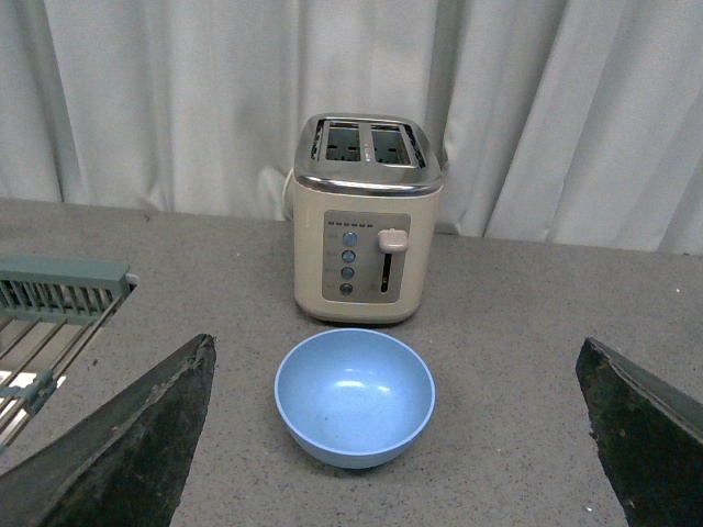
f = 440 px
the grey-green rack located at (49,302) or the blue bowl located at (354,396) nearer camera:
The blue bowl
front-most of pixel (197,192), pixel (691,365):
Pixel (691,365)
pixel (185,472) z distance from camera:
0.09 meters
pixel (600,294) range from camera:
0.61 meters
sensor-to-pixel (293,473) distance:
0.36 meters
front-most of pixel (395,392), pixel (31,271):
Pixel (395,392)
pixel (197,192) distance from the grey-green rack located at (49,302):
0.27 meters
